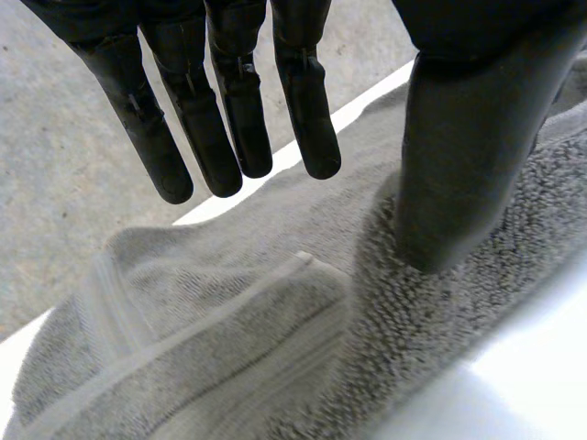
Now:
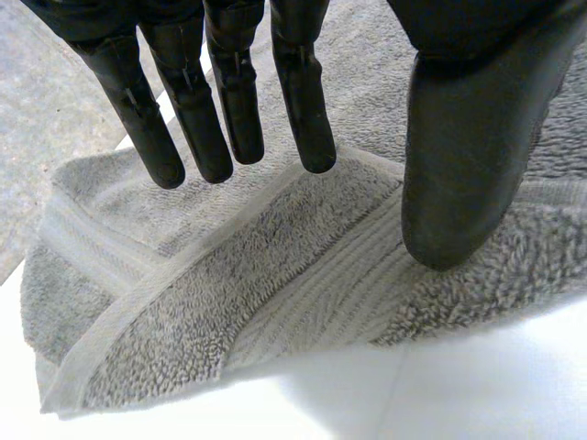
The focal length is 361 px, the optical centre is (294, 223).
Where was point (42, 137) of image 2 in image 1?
[126, 194]
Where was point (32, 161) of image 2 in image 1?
[110, 212]
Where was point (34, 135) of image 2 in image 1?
[120, 191]
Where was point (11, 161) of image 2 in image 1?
[94, 208]
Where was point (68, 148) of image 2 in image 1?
[143, 207]
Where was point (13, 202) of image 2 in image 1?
[82, 242]
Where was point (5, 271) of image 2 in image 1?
[51, 301]
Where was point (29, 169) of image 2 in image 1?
[106, 218]
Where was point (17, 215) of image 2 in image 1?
[81, 255]
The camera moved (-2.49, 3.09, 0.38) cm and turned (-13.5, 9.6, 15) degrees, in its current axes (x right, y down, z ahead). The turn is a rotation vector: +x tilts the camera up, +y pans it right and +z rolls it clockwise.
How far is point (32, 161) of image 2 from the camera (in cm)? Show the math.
Same point in image 1: (110, 212)
Lens distortion: small
Without the rotation = (110, 212) rotated by (13.5, -9.6, -15) degrees = (14, 184)
Disparity in y = 184 − 161 = 23 px
Pixels from centre = 184 − 223 = -39 px
Depth = (focal length × move down − pixels from centre × move ahead) / disparity = (361 × 3.09 − (-39) × 0.38) / 23 = (1115.49 − (-14.82)) / 23 = 1130.31 / 23 = 49.1 cm
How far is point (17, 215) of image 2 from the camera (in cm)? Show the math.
Same point in image 1: (81, 255)
Lens distortion: small
Without the rotation = (81, 255) rotated by (13.5, -9.6, -15) degrees = (0, 238)
Disparity in y = 238 − 215 = 23 px
Pixels from centre = 238 − 223 = 15 px
Depth = (focal length × move down − pixels from centre × move ahead) / disparity = (361 × 3.09 − 15 × 0.38) / 23 = (1115.49 − 5.7) / 23 = 1109.79 / 23 = 48.3 cm
